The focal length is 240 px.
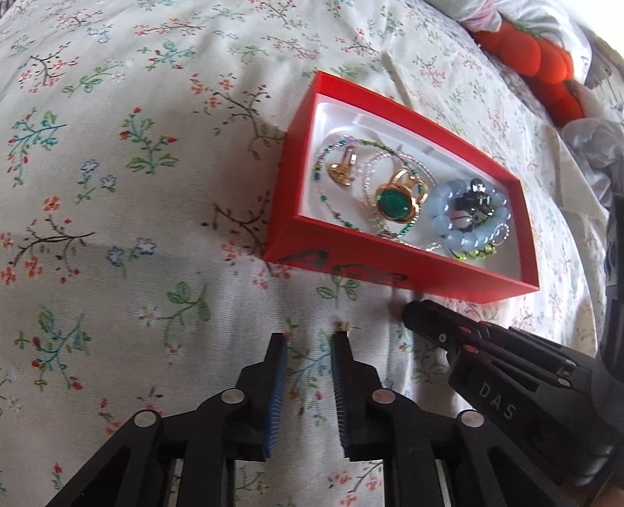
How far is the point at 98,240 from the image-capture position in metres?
0.11

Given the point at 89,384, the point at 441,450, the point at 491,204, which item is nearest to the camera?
the point at 441,450

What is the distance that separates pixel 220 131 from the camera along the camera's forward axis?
151mm

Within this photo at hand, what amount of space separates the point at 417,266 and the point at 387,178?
5.4cm

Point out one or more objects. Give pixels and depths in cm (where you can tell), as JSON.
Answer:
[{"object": "green-stone gold ring", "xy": [394, 201]}, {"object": "orange plush toy", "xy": [538, 62]}, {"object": "red box", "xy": [374, 257], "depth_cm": 12.8}]

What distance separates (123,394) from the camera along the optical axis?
0.321 feet

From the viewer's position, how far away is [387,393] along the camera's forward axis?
0.08 metres

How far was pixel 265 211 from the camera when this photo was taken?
0.15 meters

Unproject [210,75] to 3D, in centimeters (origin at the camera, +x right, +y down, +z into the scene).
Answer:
(-7.1, -13.0, 15.8)

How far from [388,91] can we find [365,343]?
229 millimetres

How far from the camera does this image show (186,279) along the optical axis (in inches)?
4.91

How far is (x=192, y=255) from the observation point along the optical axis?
12.8 centimetres

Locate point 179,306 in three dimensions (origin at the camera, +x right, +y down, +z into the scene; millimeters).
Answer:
(-62, 20, 122)

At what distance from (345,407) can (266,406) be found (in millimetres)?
23

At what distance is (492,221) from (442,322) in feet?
0.26

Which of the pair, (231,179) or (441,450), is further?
(231,179)

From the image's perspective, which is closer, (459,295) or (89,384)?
(89,384)

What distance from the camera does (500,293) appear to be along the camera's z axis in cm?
16.9
